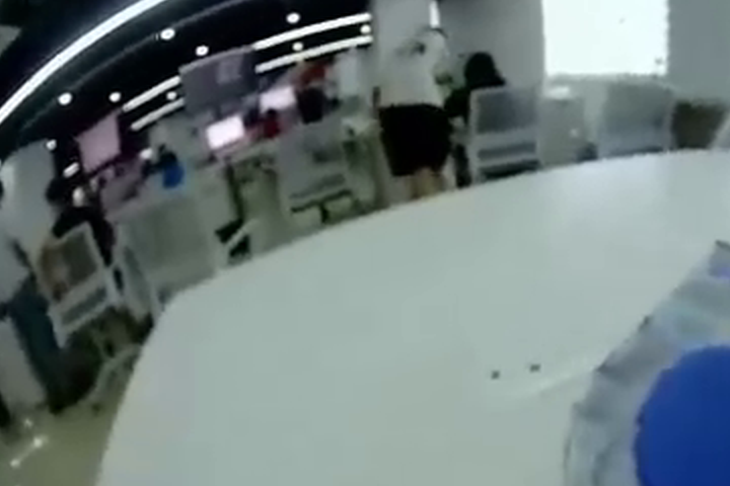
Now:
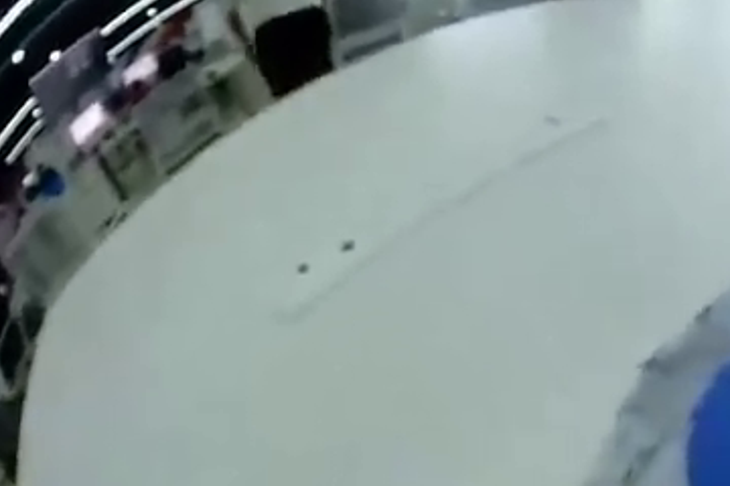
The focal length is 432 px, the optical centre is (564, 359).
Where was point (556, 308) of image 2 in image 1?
hidden
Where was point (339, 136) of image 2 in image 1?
[510, 257]
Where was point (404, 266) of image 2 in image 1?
[585, 393]
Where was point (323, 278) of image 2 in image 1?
[514, 385]
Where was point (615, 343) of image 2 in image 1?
hidden
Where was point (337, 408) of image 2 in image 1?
[531, 485]
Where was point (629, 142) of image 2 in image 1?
out of view
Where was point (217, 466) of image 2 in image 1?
out of view
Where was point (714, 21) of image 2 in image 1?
out of view
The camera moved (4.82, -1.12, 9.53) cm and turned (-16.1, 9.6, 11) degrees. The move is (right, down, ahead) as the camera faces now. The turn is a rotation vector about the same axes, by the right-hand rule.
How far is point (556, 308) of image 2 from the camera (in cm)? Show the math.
Same point in image 1: hidden, so can't triangulate
Estimated depth ≈ 20.5 cm
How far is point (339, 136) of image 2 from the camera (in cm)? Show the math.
Same point in image 1: (510, 257)
Lens distortion: too large to triangulate
Estimated depth ≈ 36.6 cm
